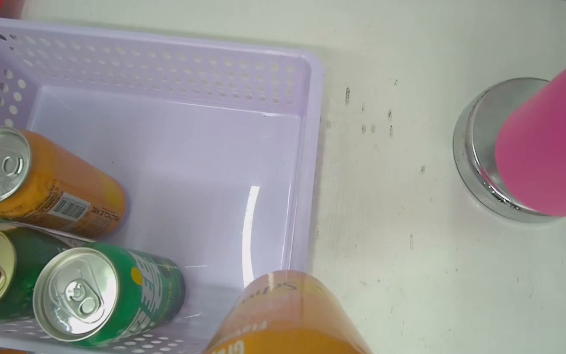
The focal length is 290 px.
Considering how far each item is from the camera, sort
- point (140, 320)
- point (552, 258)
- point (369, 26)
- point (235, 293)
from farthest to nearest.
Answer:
point (369, 26) → point (552, 258) → point (235, 293) → point (140, 320)

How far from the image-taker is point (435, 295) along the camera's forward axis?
29.0 centimetres

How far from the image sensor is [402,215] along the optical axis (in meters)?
0.315

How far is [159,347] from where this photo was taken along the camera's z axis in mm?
215

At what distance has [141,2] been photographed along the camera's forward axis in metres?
0.389

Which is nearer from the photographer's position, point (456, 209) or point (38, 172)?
point (38, 172)

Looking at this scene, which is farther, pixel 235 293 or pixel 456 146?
pixel 456 146

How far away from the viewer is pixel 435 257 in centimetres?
30.2

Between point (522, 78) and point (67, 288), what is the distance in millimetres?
498

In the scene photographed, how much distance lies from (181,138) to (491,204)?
33.7cm

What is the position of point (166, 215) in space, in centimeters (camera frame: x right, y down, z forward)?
(-12.5, 4.0, 30.1)

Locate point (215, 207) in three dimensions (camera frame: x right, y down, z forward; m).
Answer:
(-0.072, 0.032, 0.306)

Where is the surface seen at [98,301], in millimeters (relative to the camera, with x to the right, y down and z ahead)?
(-117, 74, 170)

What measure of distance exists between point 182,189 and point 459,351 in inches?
12.51

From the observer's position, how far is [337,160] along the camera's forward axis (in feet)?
1.088

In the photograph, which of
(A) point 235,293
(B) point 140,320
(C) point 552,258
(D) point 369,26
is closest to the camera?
(B) point 140,320

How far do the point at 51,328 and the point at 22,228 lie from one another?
74 mm

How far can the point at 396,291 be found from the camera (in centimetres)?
28.9

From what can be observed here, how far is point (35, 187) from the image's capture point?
7.81 inches

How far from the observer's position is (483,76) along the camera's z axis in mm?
374

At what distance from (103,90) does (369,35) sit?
32.1 centimetres

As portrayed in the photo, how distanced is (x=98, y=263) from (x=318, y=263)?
0.649 feet
